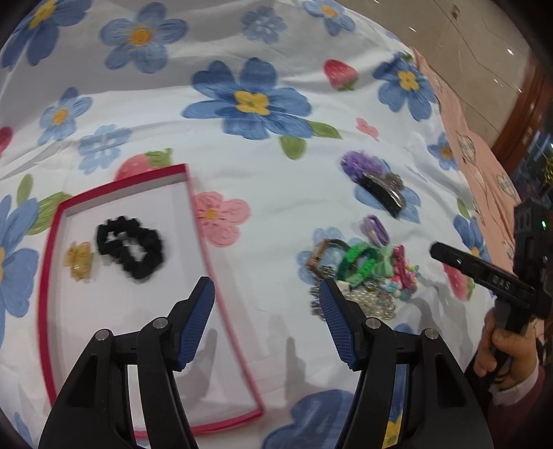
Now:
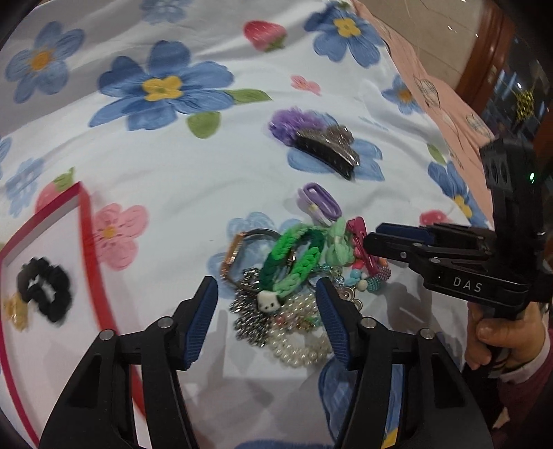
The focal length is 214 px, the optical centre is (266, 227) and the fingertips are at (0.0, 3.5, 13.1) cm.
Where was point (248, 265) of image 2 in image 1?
[325, 263]
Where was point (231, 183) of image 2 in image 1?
[316, 202]
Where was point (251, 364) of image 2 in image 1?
[322, 332]
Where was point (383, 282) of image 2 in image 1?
[410, 294]
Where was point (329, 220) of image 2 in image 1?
[382, 243]
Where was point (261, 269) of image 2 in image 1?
[335, 268]
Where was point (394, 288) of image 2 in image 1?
[417, 300]
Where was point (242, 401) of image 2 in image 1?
[314, 359]
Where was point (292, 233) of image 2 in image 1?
[358, 247]
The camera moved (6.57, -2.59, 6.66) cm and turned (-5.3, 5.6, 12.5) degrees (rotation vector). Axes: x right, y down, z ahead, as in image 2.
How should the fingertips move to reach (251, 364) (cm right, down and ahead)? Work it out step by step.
Same point in image 1: (322, 332)
Lens distortion: too large to triangulate
Estimated depth ≈ 13.5 cm
Right of the camera ≈ -1.1 cm
Down from the camera ≈ 10.2 cm
From the fingertips = (right, down, depth) - fingertips = (-1.1, 10.2, 13.5) - (0.0, 3.5, 13.1) = (-1.1, 6.7, 0.4) cm
If I closed now, would that point be between the fingertips? no
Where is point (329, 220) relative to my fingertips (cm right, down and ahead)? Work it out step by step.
Same point in image 1: (382, 243)
Lens distortion: too large to triangulate
Estimated depth ≈ 20.2 cm
Right of the camera ≈ 6.2 cm
Down from the camera ≈ -0.7 cm
From the fingertips = (right, down, depth) - fingertips = (6.2, -0.7, 20.2) - (0.0, 3.5, 13.1) = (6.2, -4.2, 7.1) cm
If I closed now, would that point be between the fingertips? no
